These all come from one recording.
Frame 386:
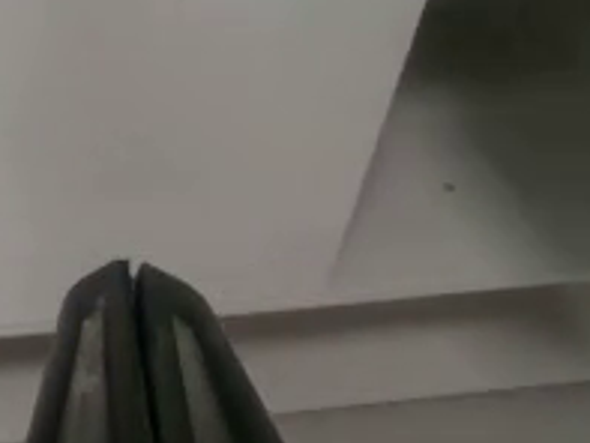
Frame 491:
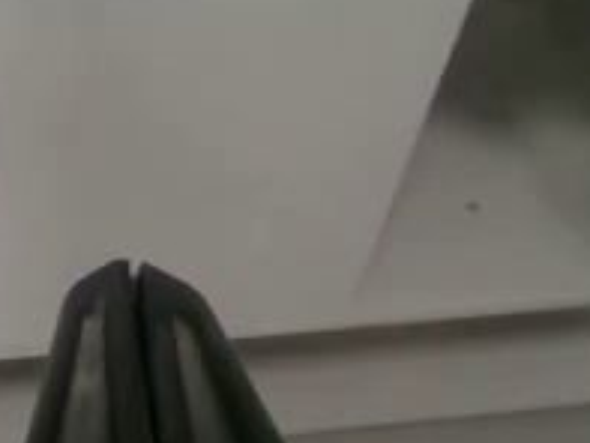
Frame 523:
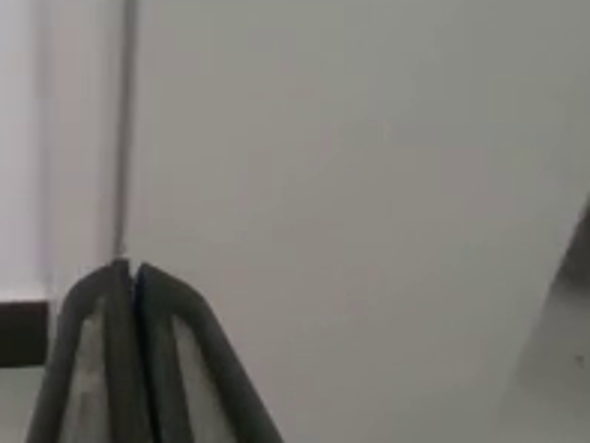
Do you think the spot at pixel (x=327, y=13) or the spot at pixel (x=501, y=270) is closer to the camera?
the spot at pixel (x=327, y=13)
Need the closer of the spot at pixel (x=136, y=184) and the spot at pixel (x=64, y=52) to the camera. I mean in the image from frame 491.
the spot at pixel (x=64, y=52)
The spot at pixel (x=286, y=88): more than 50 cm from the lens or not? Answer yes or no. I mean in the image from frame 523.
no
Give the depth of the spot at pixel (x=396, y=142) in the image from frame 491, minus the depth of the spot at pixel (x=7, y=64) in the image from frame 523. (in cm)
-13.4 cm
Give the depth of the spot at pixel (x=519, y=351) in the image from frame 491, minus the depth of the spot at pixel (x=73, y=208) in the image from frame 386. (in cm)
22.2 cm
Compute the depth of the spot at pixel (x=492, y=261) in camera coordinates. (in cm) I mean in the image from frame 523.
48.0 cm
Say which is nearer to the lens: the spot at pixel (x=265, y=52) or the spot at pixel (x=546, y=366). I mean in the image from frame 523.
the spot at pixel (x=265, y=52)
